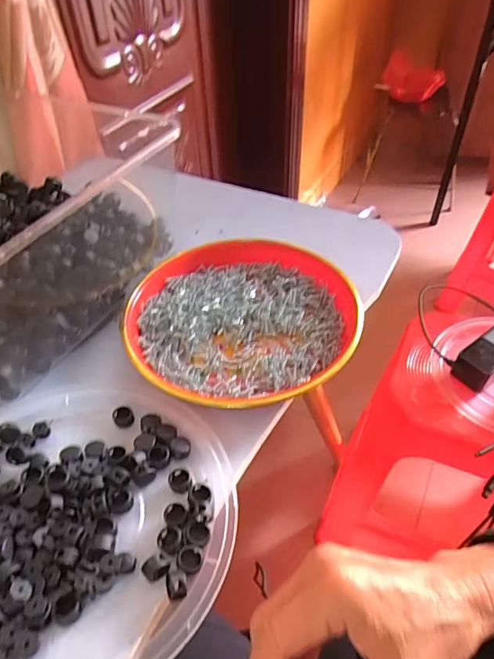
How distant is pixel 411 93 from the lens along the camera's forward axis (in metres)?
1.863

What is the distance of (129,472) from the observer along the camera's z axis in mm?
335

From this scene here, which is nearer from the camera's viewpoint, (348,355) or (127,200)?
(348,355)

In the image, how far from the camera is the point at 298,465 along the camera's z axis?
1.077m

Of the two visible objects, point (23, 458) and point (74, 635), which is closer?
point (74, 635)

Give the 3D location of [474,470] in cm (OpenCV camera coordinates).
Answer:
(32.5, 20.5, 64.1)

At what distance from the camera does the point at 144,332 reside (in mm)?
442

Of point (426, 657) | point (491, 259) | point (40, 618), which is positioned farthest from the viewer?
point (491, 259)

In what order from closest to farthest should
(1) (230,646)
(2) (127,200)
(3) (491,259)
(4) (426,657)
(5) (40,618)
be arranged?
(4) (426,657)
(5) (40,618)
(1) (230,646)
(2) (127,200)
(3) (491,259)

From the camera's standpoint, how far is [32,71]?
53.8 centimetres

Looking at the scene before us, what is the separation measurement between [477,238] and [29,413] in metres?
1.309

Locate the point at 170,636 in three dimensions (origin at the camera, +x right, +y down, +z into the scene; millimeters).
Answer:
(-46, 183, 257)

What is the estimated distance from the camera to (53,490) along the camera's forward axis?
1.055 feet

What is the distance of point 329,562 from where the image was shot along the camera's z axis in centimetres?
21.3

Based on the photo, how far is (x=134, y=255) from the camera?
48.1 cm

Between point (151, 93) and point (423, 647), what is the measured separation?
121.8 centimetres

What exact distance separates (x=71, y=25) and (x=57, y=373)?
0.714 metres

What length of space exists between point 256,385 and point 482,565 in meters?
0.214

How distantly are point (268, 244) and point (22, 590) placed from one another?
38.4 centimetres

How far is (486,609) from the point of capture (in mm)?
213

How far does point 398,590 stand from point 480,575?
0.177 feet

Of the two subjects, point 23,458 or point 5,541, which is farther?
point 23,458

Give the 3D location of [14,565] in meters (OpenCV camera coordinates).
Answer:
(-0.150, 0.153, 0.283)
